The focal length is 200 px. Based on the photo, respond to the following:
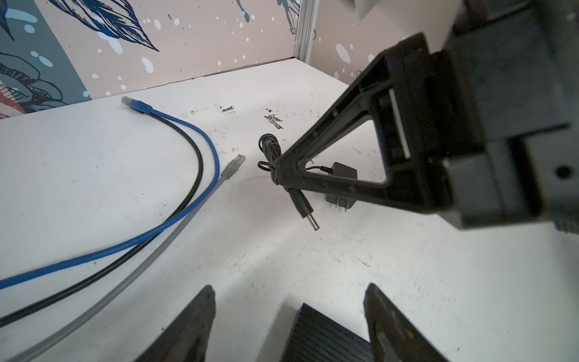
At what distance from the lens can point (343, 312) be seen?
18.7 cm

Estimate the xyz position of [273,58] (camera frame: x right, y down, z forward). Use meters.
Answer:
(-0.046, -0.347, 0.640)

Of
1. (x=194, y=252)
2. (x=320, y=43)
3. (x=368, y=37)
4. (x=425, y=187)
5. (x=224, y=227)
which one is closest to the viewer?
(x=425, y=187)

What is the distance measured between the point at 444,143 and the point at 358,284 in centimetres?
17.5

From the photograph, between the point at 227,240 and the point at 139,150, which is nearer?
the point at 227,240

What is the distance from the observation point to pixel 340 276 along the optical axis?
20.9 centimetres

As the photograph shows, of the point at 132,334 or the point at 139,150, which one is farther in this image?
the point at 139,150

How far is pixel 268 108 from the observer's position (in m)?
0.416

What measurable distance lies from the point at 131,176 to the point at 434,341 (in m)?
0.366

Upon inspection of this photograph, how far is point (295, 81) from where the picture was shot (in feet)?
1.701

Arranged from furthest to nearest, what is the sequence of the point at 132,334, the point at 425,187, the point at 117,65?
the point at 117,65
the point at 132,334
the point at 425,187

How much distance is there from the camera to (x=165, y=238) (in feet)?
0.692

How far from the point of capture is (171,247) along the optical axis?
206 millimetres

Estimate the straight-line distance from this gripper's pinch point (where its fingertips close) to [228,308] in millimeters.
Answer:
113

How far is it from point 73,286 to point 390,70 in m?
0.270

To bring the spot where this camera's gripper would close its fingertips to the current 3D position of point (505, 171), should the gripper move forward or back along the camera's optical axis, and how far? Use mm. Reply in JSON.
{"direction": "back", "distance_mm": 42}

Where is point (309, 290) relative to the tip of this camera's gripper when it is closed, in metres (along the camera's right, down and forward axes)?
(0.021, 0.052, 0.101)

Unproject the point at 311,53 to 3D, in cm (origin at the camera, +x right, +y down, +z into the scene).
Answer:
(7.7, -38.3, 68.0)

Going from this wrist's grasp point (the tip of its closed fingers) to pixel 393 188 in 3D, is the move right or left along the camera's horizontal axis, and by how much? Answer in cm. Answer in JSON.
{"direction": "right", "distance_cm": 4.4}

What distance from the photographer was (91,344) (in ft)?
0.495

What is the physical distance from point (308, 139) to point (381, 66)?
48 mm

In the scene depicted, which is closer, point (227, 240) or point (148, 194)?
point (227, 240)

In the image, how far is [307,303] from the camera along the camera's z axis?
0.188 metres

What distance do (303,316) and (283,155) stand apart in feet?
0.391

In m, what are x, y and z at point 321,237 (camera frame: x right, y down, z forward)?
(0.038, 0.066, 0.235)

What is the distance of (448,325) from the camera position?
0.192 metres

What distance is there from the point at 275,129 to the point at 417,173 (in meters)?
0.310
